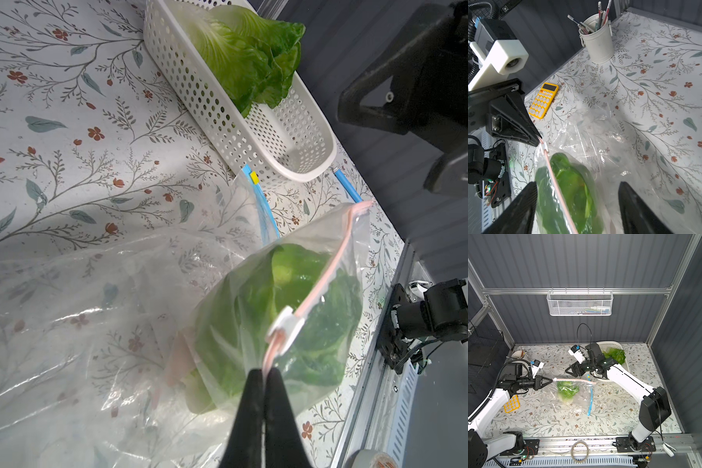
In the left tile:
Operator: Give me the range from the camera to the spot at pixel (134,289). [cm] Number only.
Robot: 27.2
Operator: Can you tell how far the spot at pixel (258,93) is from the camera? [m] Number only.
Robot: 0.442
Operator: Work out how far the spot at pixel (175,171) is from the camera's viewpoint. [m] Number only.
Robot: 0.355
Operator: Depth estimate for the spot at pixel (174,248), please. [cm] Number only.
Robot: 31.2
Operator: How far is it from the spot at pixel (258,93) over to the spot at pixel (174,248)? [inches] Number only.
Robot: 11.6
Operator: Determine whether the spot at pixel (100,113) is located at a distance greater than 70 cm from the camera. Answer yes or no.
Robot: no
